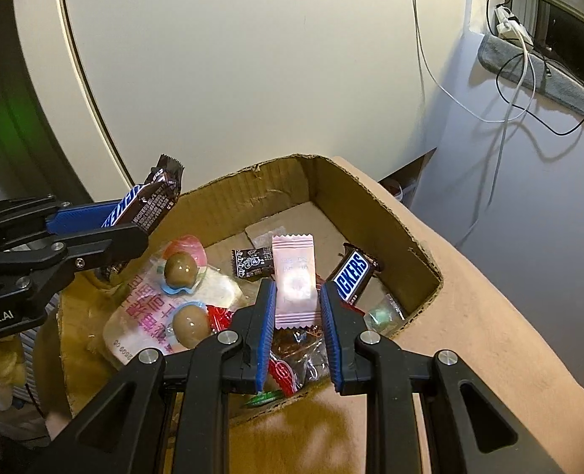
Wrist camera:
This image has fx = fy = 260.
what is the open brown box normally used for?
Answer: storing or carrying things
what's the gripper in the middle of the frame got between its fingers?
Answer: a small pale pink wrapped piece
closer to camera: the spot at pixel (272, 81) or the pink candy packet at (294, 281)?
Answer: The pink candy packet at (294, 281)
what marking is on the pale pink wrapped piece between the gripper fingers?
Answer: rows of small reddish print
